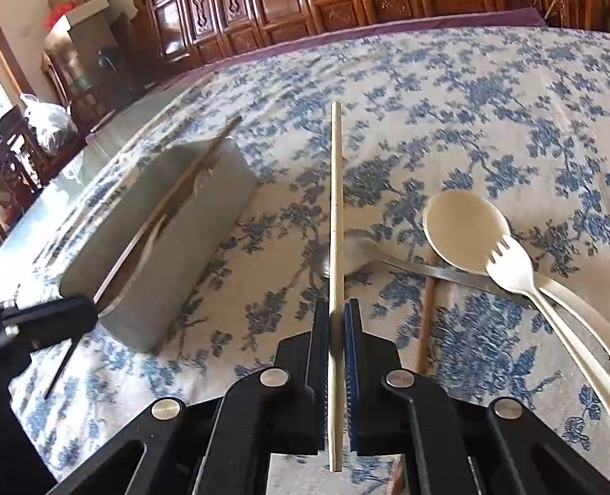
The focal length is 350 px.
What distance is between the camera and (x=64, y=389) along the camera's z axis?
0.248 meters

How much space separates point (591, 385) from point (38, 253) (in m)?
0.715

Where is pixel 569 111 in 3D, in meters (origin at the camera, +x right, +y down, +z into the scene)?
(0.267, -0.135, 0.255)

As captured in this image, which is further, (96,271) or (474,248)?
(96,271)

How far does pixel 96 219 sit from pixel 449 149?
1.562 ft

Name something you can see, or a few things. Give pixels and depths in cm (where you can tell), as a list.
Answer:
- bin (191, 273): 27.1 cm
- cream spoon (467, 229): 19.4 cm
- pale chopstick (336, 195)
- cream fork (512, 268): 16.2 cm
- metal spoon (354, 253): 23.4 cm
- blue-and-white flowered cloth (506, 99): 30.2 cm

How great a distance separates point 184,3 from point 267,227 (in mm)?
1730

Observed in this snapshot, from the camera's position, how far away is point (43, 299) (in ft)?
1.177

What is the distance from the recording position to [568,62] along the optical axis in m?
0.317

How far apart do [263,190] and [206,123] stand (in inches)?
10.88

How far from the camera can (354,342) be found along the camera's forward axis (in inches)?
3.78

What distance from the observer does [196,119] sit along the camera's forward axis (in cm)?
57.0

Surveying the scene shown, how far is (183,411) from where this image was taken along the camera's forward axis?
0.067m

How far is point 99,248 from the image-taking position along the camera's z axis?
305 millimetres

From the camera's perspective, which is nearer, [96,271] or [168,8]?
[96,271]

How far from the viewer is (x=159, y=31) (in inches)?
60.58

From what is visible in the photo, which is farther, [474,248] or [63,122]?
[63,122]

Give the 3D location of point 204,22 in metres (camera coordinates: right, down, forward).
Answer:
(-0.527, -1.093, 1.397)
